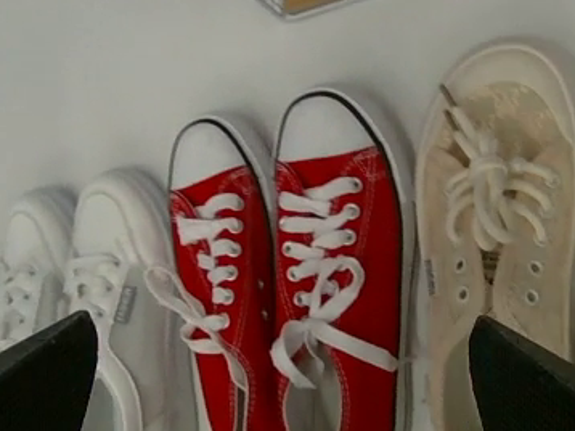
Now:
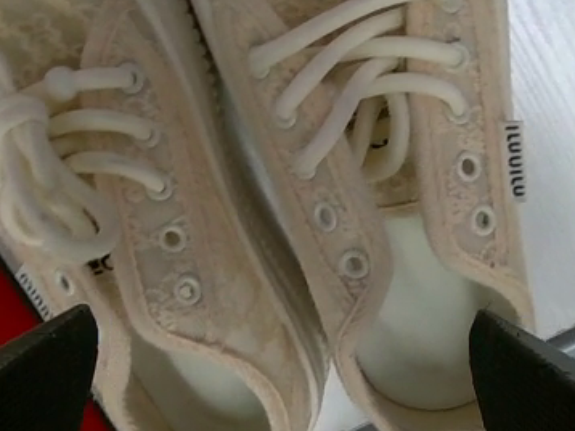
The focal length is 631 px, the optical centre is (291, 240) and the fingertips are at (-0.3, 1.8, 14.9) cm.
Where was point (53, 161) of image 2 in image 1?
[500, 194]
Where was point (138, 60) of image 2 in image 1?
[561, 174]
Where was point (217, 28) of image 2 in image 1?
out of view
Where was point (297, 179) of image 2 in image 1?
out of view
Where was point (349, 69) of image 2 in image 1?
out of view
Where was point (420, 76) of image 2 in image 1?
out of view
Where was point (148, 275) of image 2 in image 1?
[515, 276]
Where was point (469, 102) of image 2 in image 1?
out of view
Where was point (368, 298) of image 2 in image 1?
out of view
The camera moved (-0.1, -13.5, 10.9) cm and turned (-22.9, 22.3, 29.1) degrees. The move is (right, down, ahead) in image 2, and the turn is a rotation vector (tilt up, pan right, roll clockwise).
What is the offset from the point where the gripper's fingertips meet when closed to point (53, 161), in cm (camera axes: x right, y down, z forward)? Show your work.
In image 1: (500, 194)
Lens distortion: small
With the camera's turn undone = (500, 194) rotated by (22.9, -22.3, -29.1) degrees = (143, -112)
Shift in y = -112 − 161 = -273 px
Pixels from centre = -112 − 240 = -352 px
Depth = (focal length × move down − pixels from centre × move ahead) ÷ shift = (631 × (-13.5) − (-352) × 10.9) ÷ (-273) = (-8518.5 − (-3836.8)) ÷ (-273) = -4681.7 ÷ (-273) = 17.1 cm
Right of the camera = (x − centre x) × depth ÷ focal length = (53 − 291) × 17.1 ÷ 631 = -6.4 cm
Down from the camera = (y − centre y) × depth ÷ focal length = (161 − 240) × 17.1 ÷ 631 = -2.1 cm
Offset = (right, down, depth) − fingertips = (-6.4, -2.1, 17.1) − (-0.3, 1.8, 14.9) = (-6.1, -3.9, 2.2) cm
Between the fingers? no
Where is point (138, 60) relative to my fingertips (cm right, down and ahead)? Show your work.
In image 1: (561, 174)
Lens distortion: small
With the camera's turn undone = (561, 174) rotated by (22.9, -22.3, -29.1) degrees = (190, -162)
Shift in y = -162 − 60 = -222 px
Pixels from centre = -162 − 240 = -402 px
Depth = (focal length × move down − pixels from centre × move ahead) ÷ shift = (631 × (-13.5) − (-402) × 10.9) ÷ (-222) = (-8518.5 − (-4381.8)) ÷ (-222) = -4136.7 ÷ (-222) = 18.6 cm
Right of the camera = (x − centre x) × depth ÷ focal length = (138 − 291) × 18.6 ÷ 631 = -4.5 cm
Down from the camera = (y − centre y) × depth ÷ focal length = (60 − 240) × 18.6 ÷ 631 = -5.3 cm
Offset = (right, down, depth) − fingertips = (-4.5, -5.3, 18.6) − (-0.3, 1.8, 14.9) = (-4.2, -7.1, 3.7) cm
Between the fingers? no
